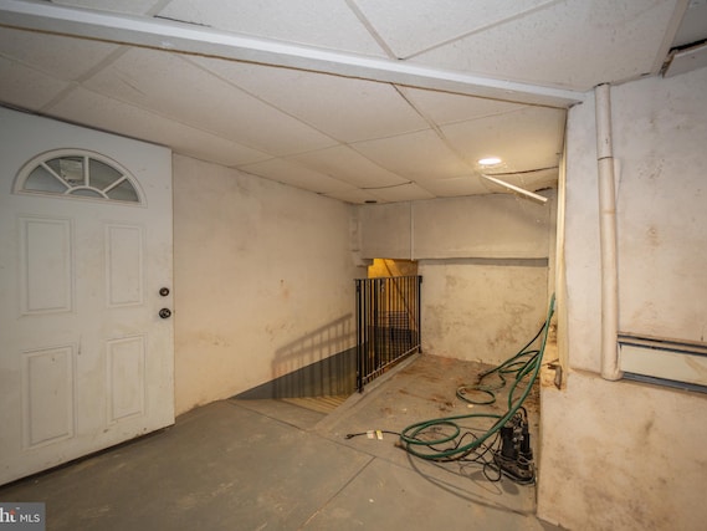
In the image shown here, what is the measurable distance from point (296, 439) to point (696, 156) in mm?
3002

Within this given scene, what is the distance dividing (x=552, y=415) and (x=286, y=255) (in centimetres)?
314

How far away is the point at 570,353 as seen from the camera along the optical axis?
1590mm

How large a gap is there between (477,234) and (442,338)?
1.67 metres

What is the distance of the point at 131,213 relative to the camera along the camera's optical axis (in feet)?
7.76

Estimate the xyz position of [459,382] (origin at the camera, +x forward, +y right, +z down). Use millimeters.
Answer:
(3707, 1302, 1440)

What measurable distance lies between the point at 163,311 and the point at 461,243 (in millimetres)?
3678

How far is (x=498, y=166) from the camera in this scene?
2.88 m

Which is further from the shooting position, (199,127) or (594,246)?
(199,127)

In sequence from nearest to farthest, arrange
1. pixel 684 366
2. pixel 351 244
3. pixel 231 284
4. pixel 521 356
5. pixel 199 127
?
pixel 684 366, pixel 199 127, pixel 231 284, pixel 521 356, pixel 351 244

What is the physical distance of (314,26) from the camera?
1171 millimetres

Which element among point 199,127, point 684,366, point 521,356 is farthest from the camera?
point 521,356

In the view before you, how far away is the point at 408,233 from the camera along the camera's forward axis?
15.5 ft

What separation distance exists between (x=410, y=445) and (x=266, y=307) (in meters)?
2.17

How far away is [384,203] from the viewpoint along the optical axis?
488 cm

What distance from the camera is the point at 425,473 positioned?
210 centimetres

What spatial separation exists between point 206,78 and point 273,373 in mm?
3167

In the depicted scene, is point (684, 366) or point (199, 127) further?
point (199, 127)

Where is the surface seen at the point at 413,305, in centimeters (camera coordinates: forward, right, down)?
(510, 101, 67)

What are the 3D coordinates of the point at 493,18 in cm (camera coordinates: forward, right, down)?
(108, 50, -89)

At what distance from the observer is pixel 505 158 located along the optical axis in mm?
2664

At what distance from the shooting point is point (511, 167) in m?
2.91
